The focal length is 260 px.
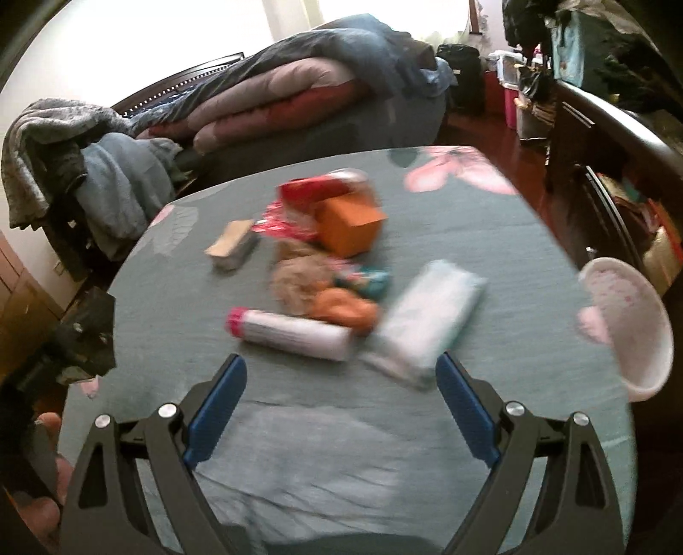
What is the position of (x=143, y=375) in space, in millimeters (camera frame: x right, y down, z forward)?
(-182, 84, 178)

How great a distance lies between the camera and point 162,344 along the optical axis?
0.198m

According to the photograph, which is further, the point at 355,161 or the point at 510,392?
the point at 355,161

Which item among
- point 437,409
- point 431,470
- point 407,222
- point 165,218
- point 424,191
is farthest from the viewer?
point 165,218

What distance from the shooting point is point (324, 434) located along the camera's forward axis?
132 mm

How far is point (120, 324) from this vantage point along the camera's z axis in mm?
230

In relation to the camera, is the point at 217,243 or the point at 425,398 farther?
the point at 217,243

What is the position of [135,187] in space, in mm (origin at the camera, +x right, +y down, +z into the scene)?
(-564, -262, 515)

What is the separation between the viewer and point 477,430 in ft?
0.220

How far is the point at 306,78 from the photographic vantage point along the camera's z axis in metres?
0.419

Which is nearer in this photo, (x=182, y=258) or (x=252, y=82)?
(x=182, y=258)

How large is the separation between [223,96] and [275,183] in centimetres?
48.1

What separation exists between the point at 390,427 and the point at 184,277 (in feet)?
0.833

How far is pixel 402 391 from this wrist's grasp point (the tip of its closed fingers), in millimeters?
44

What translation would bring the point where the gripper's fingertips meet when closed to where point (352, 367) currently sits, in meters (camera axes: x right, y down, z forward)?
(0.005, 0.016, 0.028)

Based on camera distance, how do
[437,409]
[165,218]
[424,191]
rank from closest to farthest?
[437,409] < [424,191] < [165,218]

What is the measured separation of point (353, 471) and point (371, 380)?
0.056 m

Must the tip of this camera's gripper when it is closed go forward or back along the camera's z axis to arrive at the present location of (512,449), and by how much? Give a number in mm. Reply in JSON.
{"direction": "back", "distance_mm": 80}

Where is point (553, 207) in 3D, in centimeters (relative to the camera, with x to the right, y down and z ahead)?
(104.3, -37.7, 94.4)

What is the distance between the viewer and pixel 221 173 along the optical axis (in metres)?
0.733

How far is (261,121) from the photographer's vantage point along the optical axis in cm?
53.9

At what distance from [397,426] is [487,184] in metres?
0.275

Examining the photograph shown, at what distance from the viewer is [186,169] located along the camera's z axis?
2.414ft

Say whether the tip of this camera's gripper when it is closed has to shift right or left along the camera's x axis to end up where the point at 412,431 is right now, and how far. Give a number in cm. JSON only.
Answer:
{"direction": "right", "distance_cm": 3.7}

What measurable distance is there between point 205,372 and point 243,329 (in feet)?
0.167

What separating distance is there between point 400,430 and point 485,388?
68 millimetres

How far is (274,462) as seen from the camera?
0.124 m
